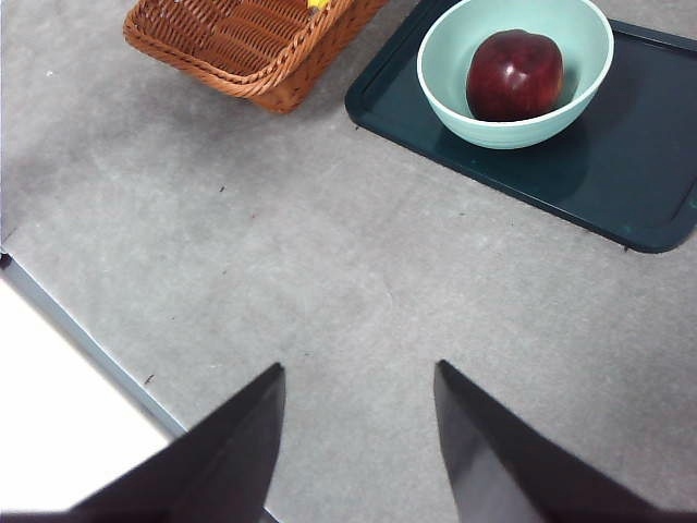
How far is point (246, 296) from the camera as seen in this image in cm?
35.7

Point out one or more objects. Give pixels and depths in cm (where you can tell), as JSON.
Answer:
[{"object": "plum", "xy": [514, 74], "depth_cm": 30.9}, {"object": "green bowl", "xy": [452, 109]}, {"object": "dark tray", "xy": [610, 185], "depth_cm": 32.0}]

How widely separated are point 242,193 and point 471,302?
0.20 meters

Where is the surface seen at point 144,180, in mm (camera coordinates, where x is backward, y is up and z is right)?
(-434, 70, -187)

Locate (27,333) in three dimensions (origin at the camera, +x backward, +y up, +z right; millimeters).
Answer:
(-396, -59, -265)

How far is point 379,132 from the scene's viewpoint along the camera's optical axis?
38.6cm

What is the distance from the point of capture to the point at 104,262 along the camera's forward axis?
0.41 meters

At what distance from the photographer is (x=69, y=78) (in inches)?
20.70

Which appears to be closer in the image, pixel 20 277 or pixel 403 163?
pixel 403 163

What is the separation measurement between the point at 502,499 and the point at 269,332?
275 millimetres

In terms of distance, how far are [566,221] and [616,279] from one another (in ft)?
0.16

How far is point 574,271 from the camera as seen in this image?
0.31m

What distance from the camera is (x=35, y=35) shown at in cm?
58.1

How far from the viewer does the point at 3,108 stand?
53.5 cm

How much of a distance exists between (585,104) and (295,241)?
21.2cm

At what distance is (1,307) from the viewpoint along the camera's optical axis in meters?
0.41

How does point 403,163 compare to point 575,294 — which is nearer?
point 575,294
